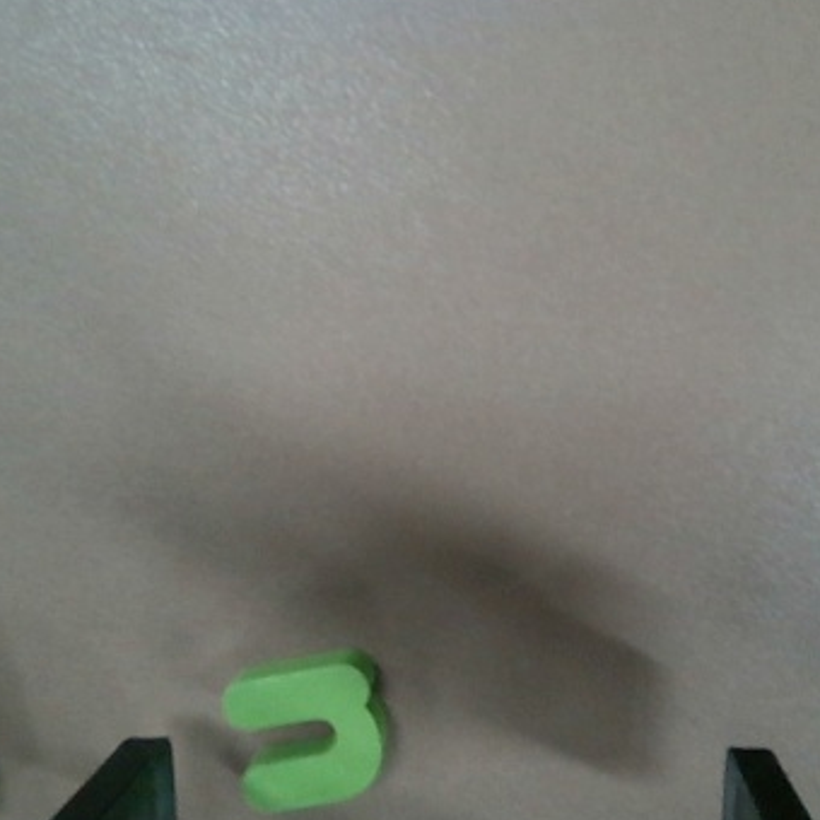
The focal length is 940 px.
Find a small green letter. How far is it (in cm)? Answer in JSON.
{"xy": [300, 775], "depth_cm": 15.4}
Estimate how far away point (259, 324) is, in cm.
15.0
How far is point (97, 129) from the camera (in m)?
0.14
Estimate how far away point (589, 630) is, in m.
0.16
